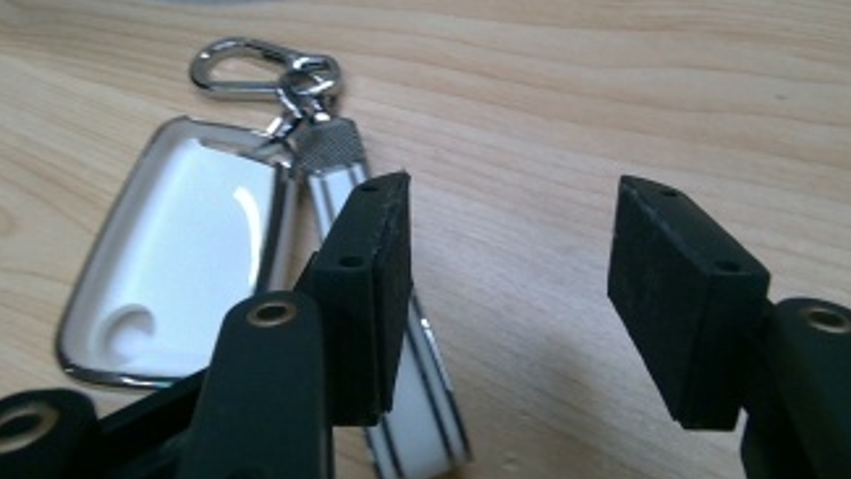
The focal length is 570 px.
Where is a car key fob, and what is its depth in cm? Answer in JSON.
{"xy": [195, 242], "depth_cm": 13.8}
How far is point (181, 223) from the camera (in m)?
0.14
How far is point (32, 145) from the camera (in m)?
0.16
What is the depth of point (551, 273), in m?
0.14
